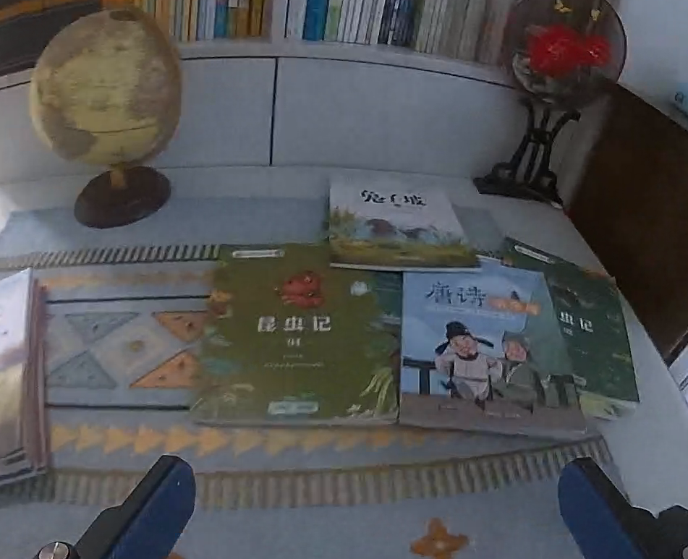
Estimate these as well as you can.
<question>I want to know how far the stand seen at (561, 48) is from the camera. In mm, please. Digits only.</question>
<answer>513</answer>
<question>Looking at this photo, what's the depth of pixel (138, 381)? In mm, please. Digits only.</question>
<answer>341</answer>
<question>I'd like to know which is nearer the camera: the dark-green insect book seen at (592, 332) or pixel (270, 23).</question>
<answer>dark-green insect book seen at (592, 332)</answer>
